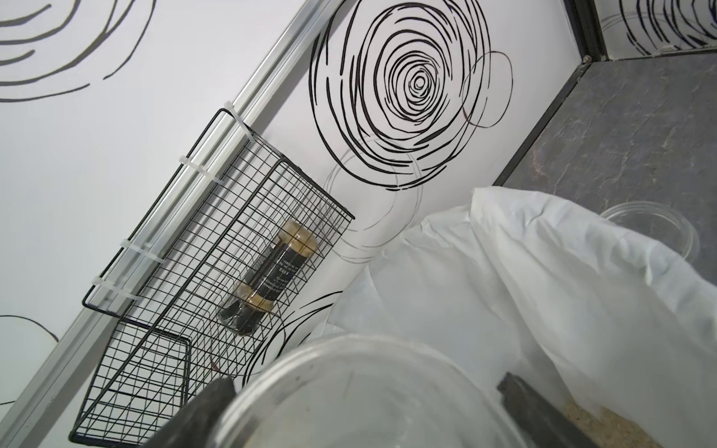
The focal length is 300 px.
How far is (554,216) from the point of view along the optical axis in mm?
163

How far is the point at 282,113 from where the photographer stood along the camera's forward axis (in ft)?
1.312

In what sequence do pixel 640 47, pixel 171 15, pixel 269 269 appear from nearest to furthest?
pixel 269 269 → pixel 171 15 → pixel 640 47

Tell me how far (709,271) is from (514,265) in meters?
0.299

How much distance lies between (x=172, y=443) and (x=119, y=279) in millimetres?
366

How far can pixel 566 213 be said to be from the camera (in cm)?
16.0

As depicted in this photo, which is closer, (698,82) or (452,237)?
(452,237)

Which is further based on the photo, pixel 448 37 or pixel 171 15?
pixel 448 37

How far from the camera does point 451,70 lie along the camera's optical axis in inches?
18.80

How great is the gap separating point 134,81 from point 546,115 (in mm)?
666

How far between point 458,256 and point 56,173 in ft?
1.373

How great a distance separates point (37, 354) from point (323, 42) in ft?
1.661

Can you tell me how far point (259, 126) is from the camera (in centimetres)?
39.5

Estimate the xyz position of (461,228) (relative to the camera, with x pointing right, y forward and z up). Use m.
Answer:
(0.074, 0.211, -0.003)

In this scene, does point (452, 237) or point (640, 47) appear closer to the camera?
point (452, 237)

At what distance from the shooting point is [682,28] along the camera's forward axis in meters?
0.456

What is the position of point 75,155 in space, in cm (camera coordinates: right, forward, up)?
(-30.5, 32.6, 7.0)

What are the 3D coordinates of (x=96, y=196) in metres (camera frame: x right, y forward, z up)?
(-0.299, 0.345, 0.030)

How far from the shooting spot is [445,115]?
502 mm

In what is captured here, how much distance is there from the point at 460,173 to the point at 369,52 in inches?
10.34

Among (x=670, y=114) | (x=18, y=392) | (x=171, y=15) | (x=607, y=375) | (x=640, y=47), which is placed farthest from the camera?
(x=640, y=47)

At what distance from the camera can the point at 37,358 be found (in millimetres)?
374

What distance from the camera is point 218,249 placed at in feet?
1.292
